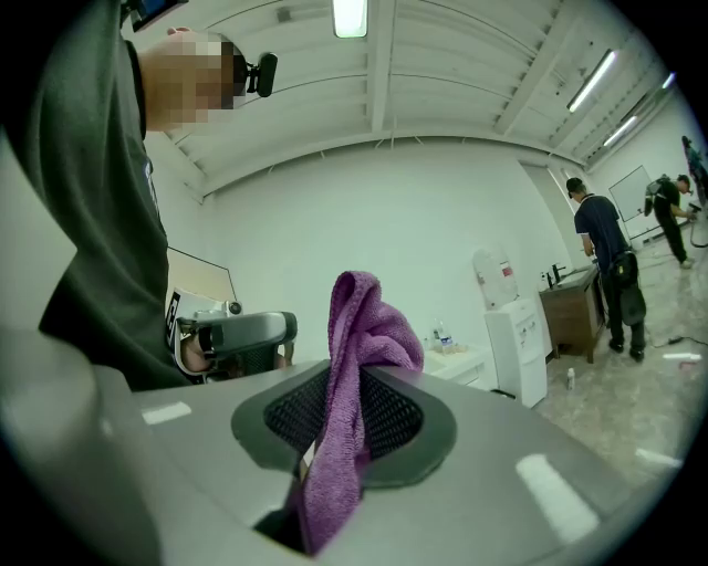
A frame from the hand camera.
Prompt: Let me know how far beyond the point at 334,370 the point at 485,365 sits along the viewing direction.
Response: Approximately 1.9 feet.

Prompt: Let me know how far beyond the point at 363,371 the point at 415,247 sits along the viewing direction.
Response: Approximately 4.1 feet.

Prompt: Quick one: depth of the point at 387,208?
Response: It's 4.7 feet away.

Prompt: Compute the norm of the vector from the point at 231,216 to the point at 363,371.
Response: I'd say 6.7 feet.

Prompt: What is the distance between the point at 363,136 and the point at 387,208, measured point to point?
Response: I get 2.9 feet.

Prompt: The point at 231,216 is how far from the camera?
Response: It's about 4.9 feet away.

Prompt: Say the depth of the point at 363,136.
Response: Estimated at 4.7 feet.

